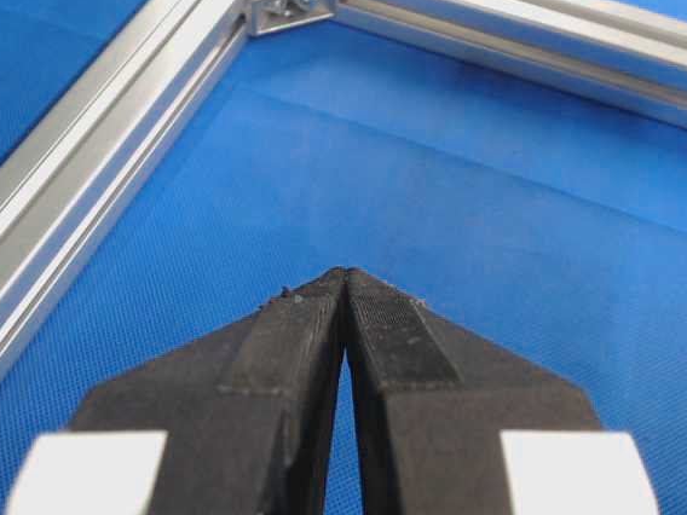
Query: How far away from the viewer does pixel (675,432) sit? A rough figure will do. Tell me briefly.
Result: The scene depth at pixel (675,432) is 23 cm.
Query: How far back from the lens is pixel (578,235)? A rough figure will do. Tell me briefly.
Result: Looking through the camera, pixel (578,235) is about 28 cm away.
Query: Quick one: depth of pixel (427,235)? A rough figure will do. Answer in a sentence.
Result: The estimated depth of pixel (427,235) from the camera is 27 cm.
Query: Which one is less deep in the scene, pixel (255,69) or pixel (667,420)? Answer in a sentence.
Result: Between pixel (255,69) and pixel (667,420), the lens is nearest to pixel (667,420).
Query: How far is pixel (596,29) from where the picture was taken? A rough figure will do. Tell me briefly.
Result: Pixel (596,29) is at a depth of 29 cm.
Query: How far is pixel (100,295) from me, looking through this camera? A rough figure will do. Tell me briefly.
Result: The camera is separated from pixel (100,295) by 25 cm.
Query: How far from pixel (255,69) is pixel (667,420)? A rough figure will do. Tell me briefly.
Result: The estimated distance from pixel (255,69) to pixel (667,420) is 20 cm.
